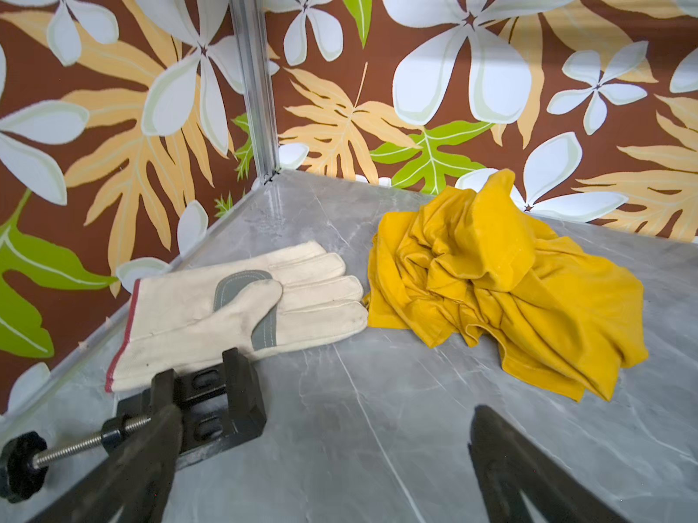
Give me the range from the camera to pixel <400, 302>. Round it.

It's roughly 13in from the lens.

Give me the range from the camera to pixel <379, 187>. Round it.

It's roughly 20in from the lens.

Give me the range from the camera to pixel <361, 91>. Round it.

It's roughly 19in from the lens.

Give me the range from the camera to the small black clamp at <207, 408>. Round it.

It's roughly 9in from the lens.

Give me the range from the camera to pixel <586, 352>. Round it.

It's roughly 9in from the lens.

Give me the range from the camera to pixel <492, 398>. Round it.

It's roughly 10in from the lens.

